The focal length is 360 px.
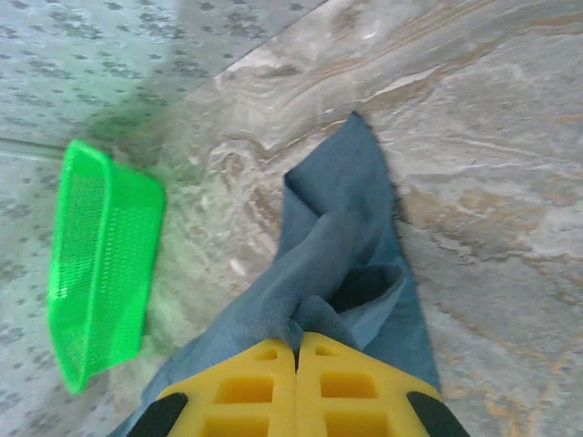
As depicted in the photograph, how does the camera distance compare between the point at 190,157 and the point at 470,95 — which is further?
the point at 190,157

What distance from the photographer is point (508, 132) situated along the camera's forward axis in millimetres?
222

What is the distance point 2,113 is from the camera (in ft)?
1.855

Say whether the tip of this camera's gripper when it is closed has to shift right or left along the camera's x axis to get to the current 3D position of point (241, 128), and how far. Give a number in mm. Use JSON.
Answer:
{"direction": "left", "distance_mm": 62}

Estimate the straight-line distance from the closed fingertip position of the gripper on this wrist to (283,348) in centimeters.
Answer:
1.2

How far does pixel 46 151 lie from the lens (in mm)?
702

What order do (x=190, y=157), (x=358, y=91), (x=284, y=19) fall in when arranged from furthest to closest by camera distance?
1. (x=190, y=157)
2. (x=284, y=19)
3. (x=358, y=91)

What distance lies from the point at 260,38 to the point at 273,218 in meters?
0.202

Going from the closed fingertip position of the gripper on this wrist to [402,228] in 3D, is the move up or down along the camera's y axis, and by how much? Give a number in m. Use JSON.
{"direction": "up", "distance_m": 0.028}

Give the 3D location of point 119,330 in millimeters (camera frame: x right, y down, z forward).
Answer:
(-267, 173, 544)

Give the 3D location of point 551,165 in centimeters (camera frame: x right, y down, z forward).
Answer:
(15.1, -3.1, 20.5)

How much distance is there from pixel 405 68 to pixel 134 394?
651 millimetres

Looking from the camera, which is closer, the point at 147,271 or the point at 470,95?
the point at 470,95

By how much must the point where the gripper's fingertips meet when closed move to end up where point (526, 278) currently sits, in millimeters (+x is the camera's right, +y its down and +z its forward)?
(139, 0, 118)

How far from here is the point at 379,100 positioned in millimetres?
290

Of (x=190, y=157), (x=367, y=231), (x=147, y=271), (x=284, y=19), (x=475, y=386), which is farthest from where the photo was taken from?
(x=147, y=271)

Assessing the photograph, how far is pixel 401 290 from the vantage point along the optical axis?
259 mm

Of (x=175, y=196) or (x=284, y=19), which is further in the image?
(x=175, y=196)

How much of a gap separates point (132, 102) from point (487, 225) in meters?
0.520

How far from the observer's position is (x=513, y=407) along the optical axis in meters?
0.213

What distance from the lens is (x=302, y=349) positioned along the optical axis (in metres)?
0.082

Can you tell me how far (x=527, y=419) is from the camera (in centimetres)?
20.7

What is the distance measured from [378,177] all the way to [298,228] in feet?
0.306

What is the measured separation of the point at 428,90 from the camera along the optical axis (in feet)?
0.855

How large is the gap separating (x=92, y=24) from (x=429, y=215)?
0.377 metres

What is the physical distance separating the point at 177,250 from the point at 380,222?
34.6cm

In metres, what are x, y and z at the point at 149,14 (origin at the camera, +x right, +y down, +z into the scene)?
(-0.141, -0.203, 0.348)
